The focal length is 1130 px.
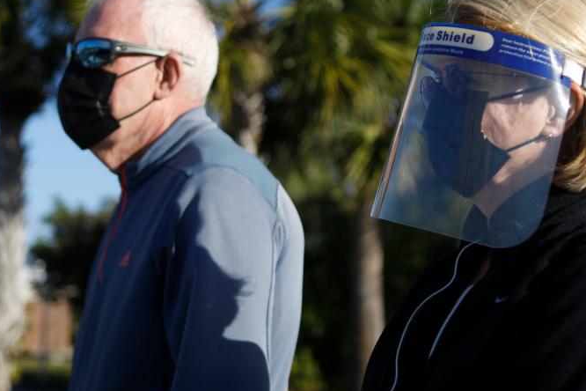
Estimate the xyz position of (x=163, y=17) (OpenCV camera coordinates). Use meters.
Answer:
(-0.33, -0.45, 2.85)

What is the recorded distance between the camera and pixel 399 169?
183 cm

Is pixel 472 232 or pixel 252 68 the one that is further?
pixel 252 68

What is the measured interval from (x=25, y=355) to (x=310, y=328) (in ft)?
97.9

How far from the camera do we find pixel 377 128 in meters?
13.1

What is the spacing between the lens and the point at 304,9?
467 inches

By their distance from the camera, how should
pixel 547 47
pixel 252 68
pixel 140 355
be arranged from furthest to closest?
pixel 252 68, pixel 140 355, pixel 547 47

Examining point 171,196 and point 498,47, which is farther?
point 171,196

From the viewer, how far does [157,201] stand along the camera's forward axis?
253 centimetres

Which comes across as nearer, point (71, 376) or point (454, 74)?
point (454, 74)

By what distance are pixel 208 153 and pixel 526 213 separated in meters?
1.10

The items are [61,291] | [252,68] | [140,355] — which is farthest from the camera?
[61,291]

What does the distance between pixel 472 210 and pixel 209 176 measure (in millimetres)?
907

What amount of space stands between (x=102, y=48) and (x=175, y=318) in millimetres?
873

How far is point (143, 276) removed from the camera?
242cm

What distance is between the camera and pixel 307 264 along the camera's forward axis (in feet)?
92.4

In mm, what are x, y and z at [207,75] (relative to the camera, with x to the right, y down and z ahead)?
(-222, -312, 2934)

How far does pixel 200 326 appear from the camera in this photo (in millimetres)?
2258

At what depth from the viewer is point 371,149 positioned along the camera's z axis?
13.1 meters

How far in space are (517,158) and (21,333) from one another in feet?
41.1

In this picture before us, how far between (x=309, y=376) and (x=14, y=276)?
16060mm

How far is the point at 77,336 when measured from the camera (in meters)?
2.60

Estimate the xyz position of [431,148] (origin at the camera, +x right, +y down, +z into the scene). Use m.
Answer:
(0.22, -0.07, 1.76)
